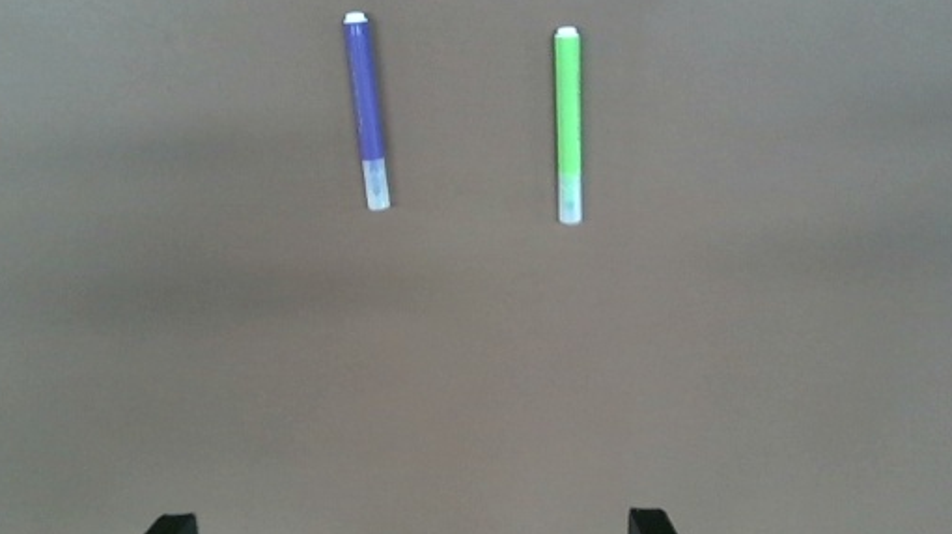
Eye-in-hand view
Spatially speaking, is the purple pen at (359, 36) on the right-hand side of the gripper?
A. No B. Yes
A. No

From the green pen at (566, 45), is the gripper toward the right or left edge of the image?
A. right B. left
B. left

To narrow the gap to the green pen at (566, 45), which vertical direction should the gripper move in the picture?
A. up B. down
A. up

